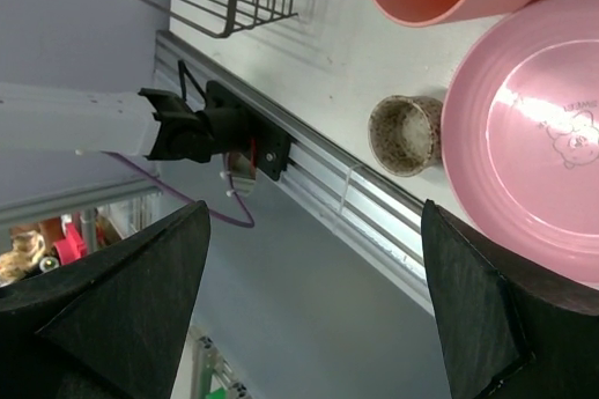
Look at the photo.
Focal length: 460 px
Suppose the speckled cup is slid to the right in the camera's view while the gripper stays still. Relative to the gripper, is the speckled cup moving away from it or toward it?
=> away from it
When laying out callouts, which side of the speckled cup, right or left, is farther from the gripper?
=> right
